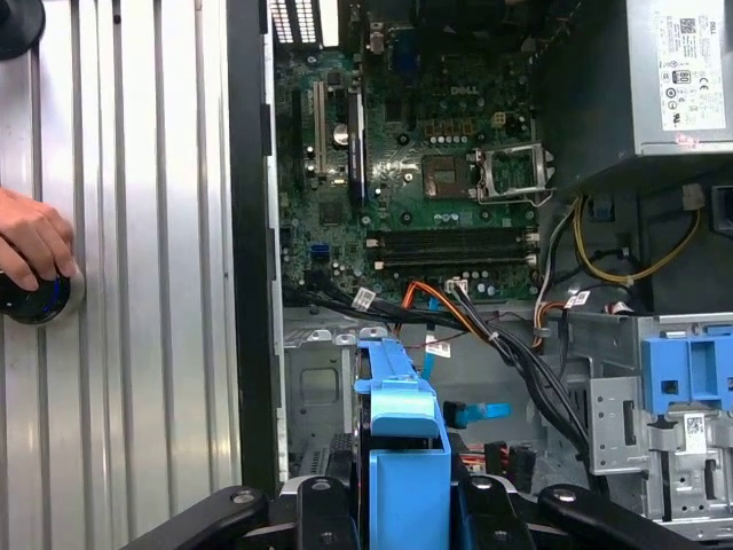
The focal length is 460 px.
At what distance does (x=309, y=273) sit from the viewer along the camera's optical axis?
417mm

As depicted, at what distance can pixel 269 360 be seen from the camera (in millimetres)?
266

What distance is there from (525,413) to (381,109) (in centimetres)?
31.9

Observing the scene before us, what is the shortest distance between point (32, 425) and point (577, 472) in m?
0.50

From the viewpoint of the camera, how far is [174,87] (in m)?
0.44

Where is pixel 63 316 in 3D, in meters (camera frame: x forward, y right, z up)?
(0.426, -0.284, -0.035)

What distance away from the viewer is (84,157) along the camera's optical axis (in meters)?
0.44

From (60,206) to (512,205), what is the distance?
0.44 metres

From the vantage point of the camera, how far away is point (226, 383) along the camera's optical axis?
17.12 inches

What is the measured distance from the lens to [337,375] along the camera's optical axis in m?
0.43

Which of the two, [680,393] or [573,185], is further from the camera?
[573,185]

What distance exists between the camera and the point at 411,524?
0.11m

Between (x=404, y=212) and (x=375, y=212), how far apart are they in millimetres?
28

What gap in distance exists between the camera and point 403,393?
129 mm

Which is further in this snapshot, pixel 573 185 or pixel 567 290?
pixel 567 290

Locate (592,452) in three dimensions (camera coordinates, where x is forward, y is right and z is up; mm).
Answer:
(285, 145, -109)

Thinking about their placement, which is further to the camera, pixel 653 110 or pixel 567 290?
pixel 567 290
